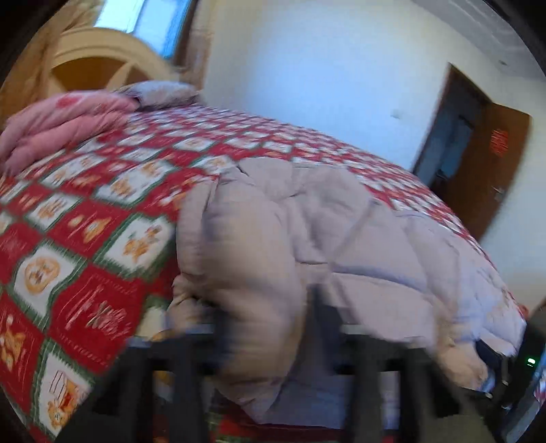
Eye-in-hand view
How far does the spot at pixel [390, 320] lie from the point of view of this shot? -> Estimated at 11.6 centimetres.
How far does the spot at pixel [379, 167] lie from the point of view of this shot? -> Estimated at 89.6 centimetres.
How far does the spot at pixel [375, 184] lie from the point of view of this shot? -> Estimated at 58.0 centimetres.
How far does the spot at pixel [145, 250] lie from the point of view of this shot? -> Estimated at 18.4 centimetres.
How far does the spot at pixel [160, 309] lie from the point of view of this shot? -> Estimated at 14.6 centimetres.
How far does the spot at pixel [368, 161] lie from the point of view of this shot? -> Estimated at 92.8 centimetres.
